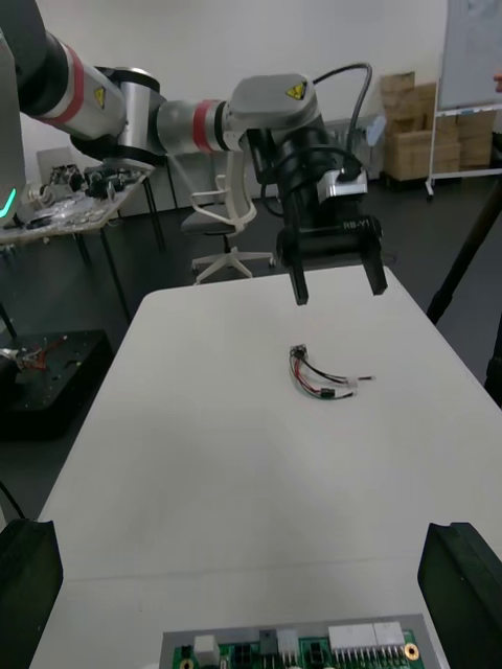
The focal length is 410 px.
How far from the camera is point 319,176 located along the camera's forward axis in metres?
0.441

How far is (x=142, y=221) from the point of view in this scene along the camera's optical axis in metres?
5.076

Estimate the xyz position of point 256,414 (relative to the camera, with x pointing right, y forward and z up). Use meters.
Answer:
(0.020, 0.732, -0.140)

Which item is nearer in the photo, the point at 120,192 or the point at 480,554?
the point at 480,554

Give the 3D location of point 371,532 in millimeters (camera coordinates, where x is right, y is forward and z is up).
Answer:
(158, 509, -246)

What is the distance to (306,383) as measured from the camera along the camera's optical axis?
0.781 m

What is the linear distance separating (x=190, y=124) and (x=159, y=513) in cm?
54.7

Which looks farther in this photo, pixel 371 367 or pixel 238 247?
pixel 238 247

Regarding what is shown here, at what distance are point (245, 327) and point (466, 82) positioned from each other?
4.269 metres

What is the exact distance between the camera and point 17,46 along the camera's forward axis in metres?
0.350

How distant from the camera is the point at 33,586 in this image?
0.084 m

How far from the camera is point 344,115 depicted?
438.2 cm

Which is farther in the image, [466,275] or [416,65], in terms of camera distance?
[416,65]

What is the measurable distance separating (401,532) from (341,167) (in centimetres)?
43.5

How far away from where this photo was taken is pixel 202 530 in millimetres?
545

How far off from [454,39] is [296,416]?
453.4 cm

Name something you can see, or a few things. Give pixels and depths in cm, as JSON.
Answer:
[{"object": "harness", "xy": [299, 352], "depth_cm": 86.2}]

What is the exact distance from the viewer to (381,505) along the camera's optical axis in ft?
1.773
